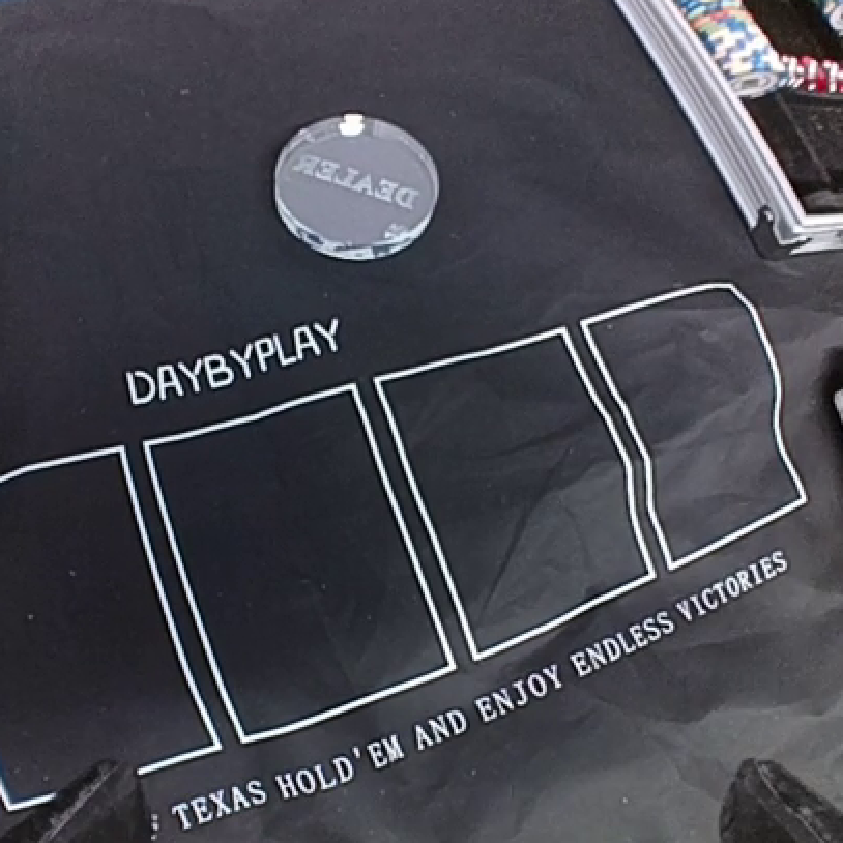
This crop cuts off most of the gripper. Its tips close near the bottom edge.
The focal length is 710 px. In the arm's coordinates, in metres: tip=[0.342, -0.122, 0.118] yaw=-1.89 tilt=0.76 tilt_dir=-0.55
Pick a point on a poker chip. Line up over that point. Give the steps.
Poker chip: at (355, 177)
Where the gripper would land: (360, 732)
Error right in the image ≈ -0.007 m
Error up in the image ≈ 0.187 m
Image right, in the arm's axes = (cos(yaw), sin(yaw)) = (cos(-1.89), sin(-1.89)) = (-0.314, -0.949)
Image up, in the arm's axes = (-sin(yaw), cos(yaw)) = (0.949, -0.314)
Move = error right * image right + error up * image up = -0.007 * (-0.314, -0.949) + 0.187 * (0.949, -0.314) = (0.180, -0.052) m
Target = tip + move = (0.342, -0.122) + (0.180, -0.052) = (0.522, -0.174) m
Distance to move = sqrt(0.180^2 + (-0.052)^2) = 0.187 m
Lined up before the move (within 0.02 m)? 0.187 >= 0.02, so no
